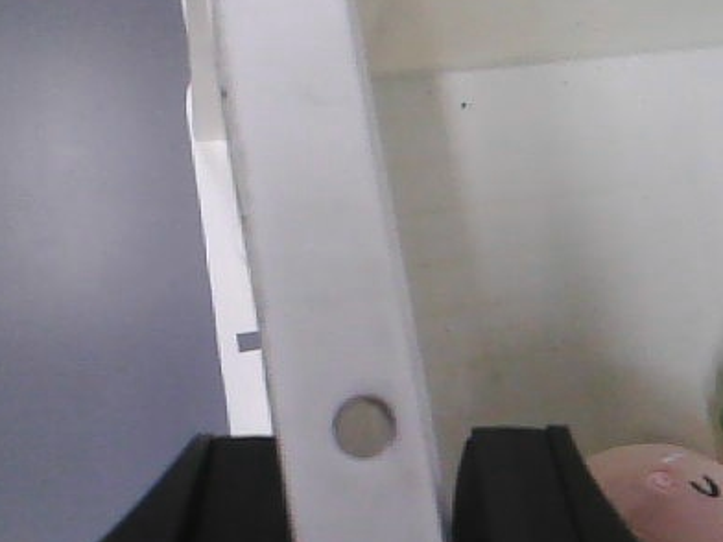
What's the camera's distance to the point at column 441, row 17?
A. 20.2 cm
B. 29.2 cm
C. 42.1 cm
B. 29.2 cm
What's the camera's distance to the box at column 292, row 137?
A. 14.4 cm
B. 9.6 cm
B. 9.6 cm
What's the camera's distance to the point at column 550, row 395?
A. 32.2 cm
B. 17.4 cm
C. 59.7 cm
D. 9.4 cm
A. 32.2 cm
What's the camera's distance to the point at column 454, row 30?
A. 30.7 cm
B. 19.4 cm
A. 30.7 cm
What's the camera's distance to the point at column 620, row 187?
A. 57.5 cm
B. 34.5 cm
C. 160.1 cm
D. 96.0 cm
B. 34.5 cm
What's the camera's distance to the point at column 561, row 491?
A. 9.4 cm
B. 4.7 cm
A. 9.4 cm
